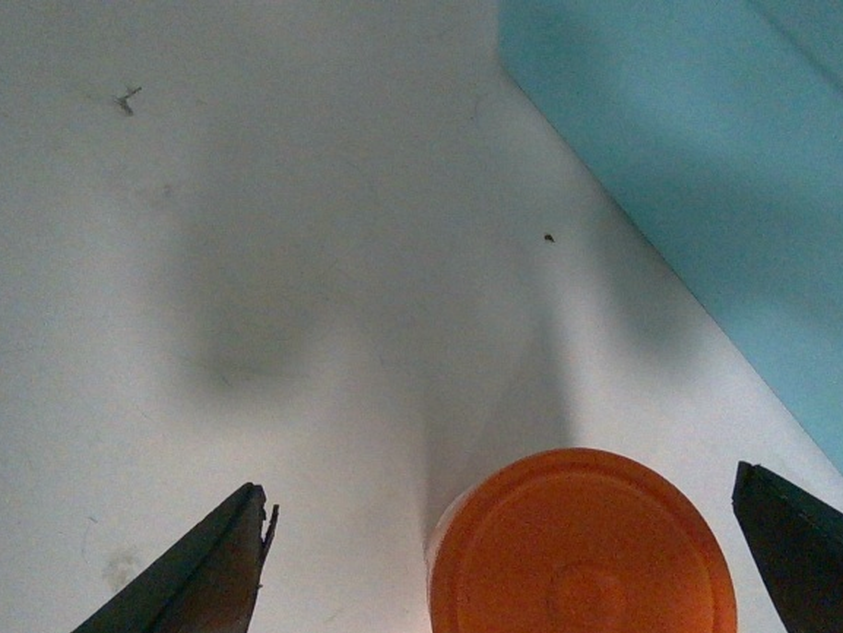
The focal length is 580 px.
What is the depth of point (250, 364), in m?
0.163
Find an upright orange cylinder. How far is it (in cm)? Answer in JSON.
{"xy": [583, 578], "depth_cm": 8.5}
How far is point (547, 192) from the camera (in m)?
0.186
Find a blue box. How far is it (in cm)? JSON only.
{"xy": [694, 146], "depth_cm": 13.8}
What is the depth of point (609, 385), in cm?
17.1
